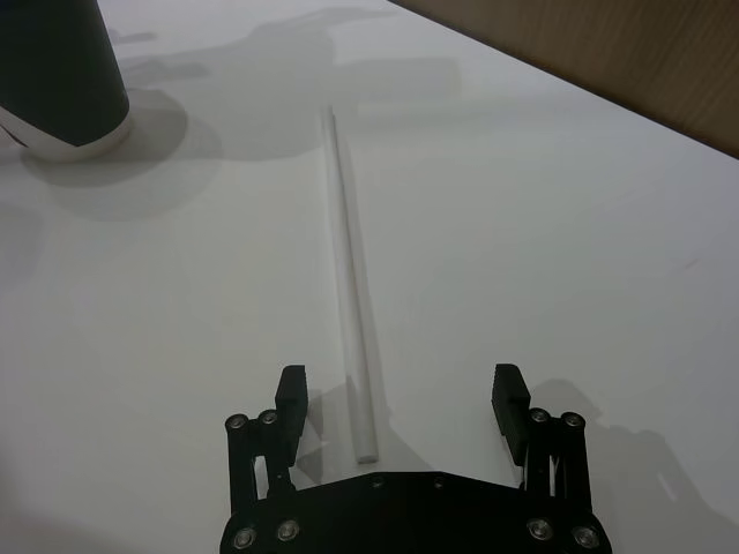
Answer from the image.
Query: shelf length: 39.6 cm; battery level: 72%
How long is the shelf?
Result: 39.6 cm
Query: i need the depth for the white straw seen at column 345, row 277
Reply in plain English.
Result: The camera is 22.1 cm from the white straw seen at column 345, row 277.
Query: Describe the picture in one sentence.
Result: A black gripper is over a white surface with a thin white stick on it, a dark cup-like object at the upper left and a wood-grain panel at the upper right.
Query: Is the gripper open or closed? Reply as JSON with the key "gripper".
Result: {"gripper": "open"}
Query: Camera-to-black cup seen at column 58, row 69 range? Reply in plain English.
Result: 21.7 cm, roughly.
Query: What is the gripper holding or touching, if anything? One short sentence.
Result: The gripper isn't holding anything.
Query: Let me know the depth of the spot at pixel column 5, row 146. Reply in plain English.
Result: That's 26.9 cm.
